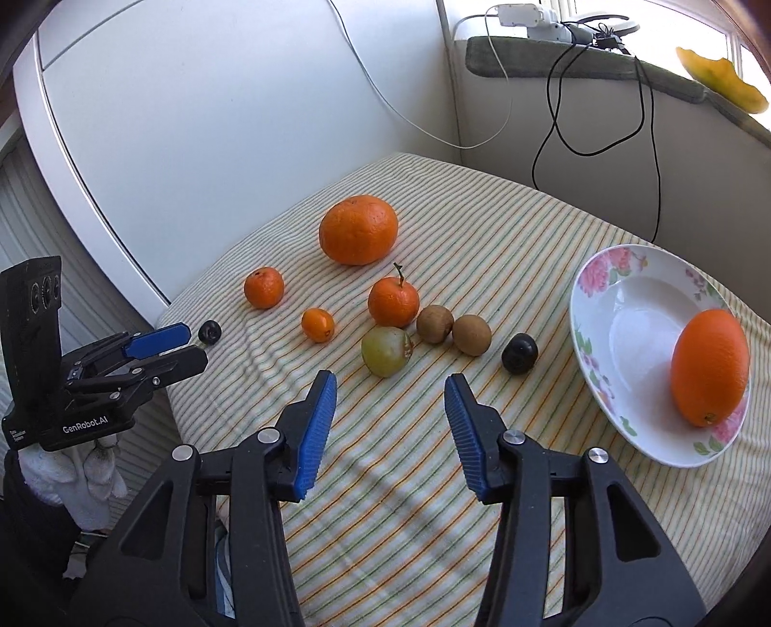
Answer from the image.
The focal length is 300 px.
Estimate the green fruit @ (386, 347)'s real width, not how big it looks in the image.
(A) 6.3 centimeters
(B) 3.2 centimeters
B

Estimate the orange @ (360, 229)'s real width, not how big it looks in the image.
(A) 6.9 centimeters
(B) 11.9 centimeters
A

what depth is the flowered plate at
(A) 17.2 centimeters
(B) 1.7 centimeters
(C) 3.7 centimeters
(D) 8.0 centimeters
A

